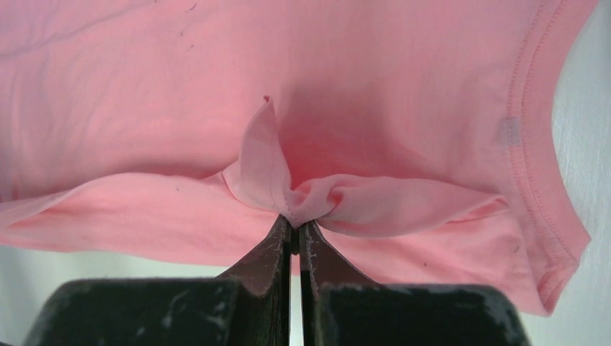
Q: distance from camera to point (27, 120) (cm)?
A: 34.6 cm
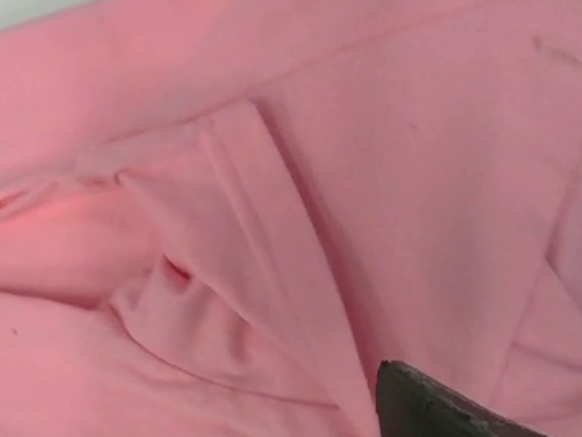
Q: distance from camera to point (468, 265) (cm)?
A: 24.7 cm
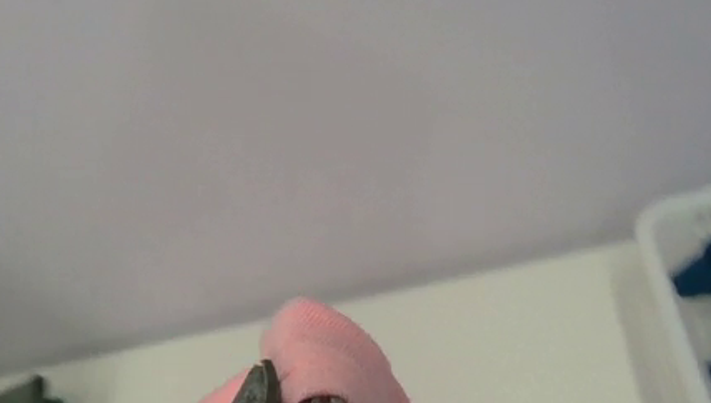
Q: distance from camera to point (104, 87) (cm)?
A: 66.7 cm
